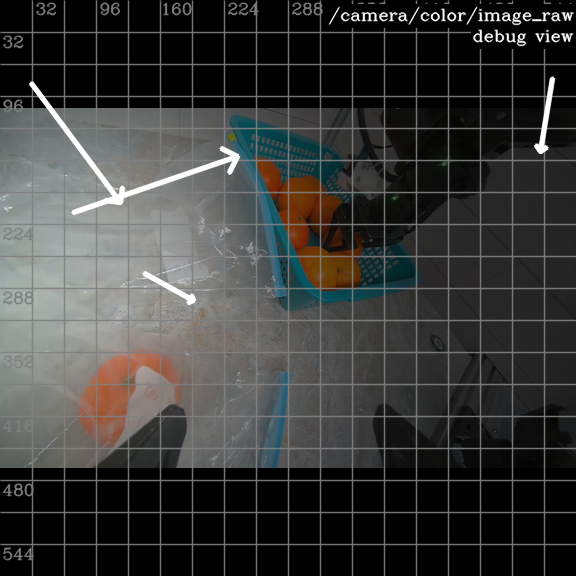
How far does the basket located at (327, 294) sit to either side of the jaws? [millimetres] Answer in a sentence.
The TCP must translate sideways to align with the basket located at (327, 294), by 54 millimeters to the right.
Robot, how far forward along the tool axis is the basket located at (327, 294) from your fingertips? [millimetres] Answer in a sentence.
Moving straight along its axis, the tool tip reaches the level of the basket located at (327, 294) after 152 millimeters.
